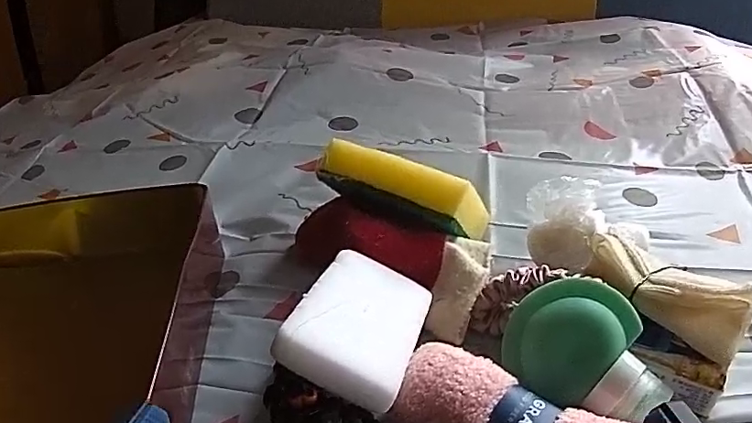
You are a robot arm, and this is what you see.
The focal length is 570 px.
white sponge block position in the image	(x=354, y=328)
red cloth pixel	(x=373, y=236)
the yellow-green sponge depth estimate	33.5 cm
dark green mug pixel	not found
